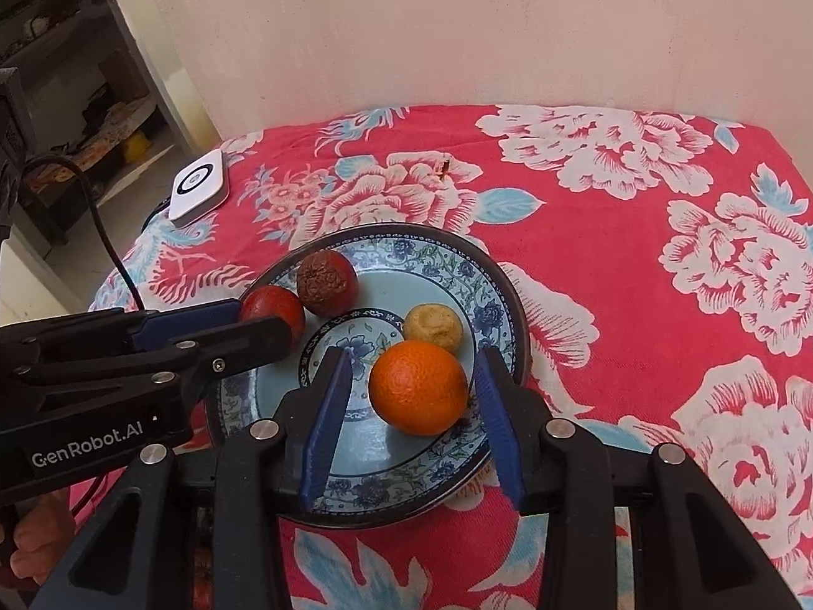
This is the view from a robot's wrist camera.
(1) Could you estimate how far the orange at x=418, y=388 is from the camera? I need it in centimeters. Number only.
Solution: 11.6
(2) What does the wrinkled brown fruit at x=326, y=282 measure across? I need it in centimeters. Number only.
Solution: 2.9
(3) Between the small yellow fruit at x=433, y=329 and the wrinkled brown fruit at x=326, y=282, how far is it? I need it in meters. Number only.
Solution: 0.054
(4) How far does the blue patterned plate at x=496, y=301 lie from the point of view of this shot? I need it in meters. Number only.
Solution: 0.159
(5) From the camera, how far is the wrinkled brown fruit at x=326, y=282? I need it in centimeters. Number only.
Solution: 16.6
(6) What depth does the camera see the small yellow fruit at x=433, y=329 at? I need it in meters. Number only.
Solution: 0.142
